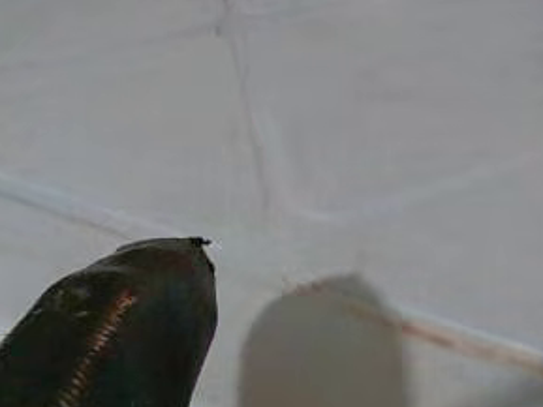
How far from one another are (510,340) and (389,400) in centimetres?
2.4

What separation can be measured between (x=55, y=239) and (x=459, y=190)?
0.09 metres

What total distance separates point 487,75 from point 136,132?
0.308ft

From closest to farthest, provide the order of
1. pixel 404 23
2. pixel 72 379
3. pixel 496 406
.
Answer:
pixel 72 379 → pixel 496 406 → pixel 404 23

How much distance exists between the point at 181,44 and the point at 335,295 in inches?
5.01

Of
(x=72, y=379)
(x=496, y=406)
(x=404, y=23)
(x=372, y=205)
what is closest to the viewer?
(x=72, y=379)

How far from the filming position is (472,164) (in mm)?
171

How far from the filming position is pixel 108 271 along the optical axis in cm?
8.5

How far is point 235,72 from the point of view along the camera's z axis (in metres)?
0.22

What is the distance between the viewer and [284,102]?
206 mm

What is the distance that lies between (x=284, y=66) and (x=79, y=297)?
0.503 feet

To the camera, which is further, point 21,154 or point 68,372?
point 21,154

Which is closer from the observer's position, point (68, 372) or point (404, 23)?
point (68, 372)

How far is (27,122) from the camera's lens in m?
0.22

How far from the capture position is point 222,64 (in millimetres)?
229

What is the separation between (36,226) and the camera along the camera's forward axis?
0.566 feet

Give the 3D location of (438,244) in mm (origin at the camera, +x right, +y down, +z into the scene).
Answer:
(33, 8, 151)

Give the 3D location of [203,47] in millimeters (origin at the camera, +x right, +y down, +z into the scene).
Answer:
(-19, -47, 241)

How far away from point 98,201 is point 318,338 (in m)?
0.07

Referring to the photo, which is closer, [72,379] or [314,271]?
[72,379]

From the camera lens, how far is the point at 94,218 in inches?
6.81

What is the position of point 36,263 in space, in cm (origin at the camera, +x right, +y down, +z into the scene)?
(-4.5, 1.2, 16.0)

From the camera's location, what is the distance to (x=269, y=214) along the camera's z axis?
0.17 m
